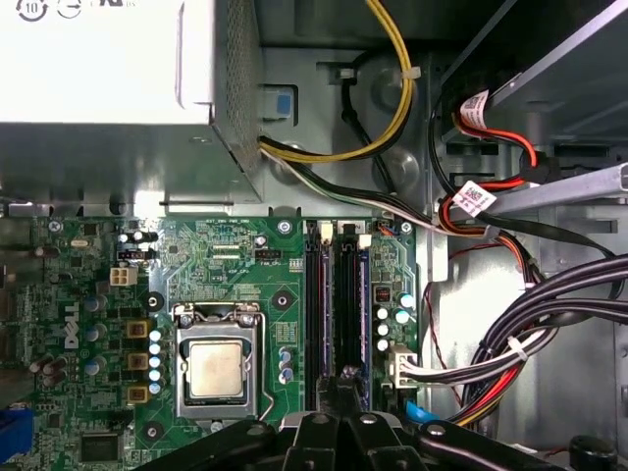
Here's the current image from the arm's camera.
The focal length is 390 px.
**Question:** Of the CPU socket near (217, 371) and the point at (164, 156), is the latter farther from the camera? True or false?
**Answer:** false

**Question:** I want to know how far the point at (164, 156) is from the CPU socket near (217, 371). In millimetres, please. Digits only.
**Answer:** 142

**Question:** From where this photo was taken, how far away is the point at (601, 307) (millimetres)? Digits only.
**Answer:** 159

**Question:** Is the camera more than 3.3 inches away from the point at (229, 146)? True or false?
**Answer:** true

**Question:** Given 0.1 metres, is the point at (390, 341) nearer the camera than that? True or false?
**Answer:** false

